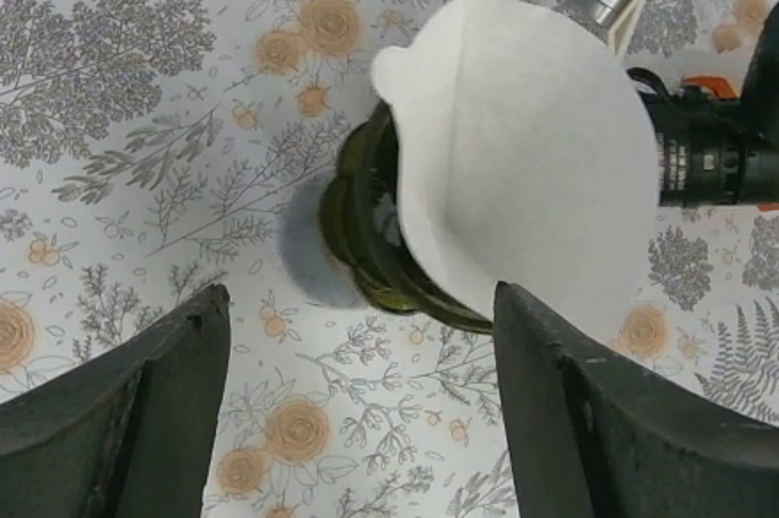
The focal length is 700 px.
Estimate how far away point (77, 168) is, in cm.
41.0
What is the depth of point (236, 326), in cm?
42.5
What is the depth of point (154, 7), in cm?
43.5
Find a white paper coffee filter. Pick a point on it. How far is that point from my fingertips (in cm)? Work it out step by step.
Where the fingertips would meet: at (358, 304), depth: about 14.9 cm
White paper coffee filter: at (524, 129), depth: about 23.0 cm
Forward = object depth - fingertip depth = 23.0 - 14.9 = 8.1 cm
Right of the fingertips: about 5.4 cm
Down from the fingertips: about -4.7 cm
Distance = sqrt(forward^2 + right^2 + down^2) = sqrt(8.1^2 + 5.4^2 + (-4.7)^2) = 10.8 cm
